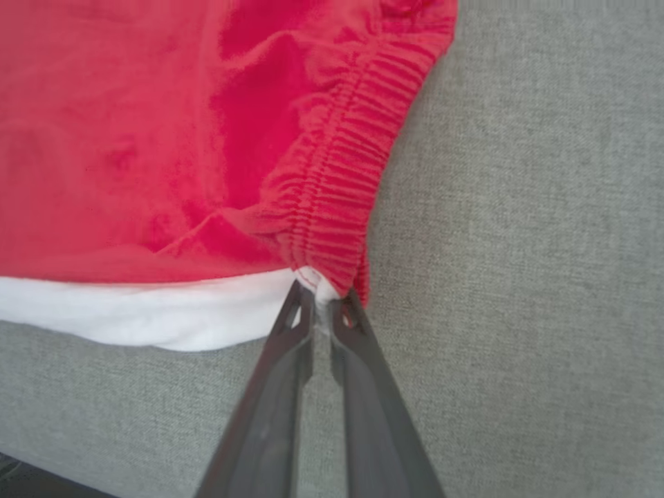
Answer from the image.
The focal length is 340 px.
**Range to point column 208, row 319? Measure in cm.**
Point column 208, row 319 sits about 11.7 cm away.

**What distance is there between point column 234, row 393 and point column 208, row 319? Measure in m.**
Around 0.027 m, point to point.

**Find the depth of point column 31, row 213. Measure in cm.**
Close to 13.1 cm.

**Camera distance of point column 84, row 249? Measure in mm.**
About 126 mm.

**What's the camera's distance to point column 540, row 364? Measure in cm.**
That's 10.5 cm.

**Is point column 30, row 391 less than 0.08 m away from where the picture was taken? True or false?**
false

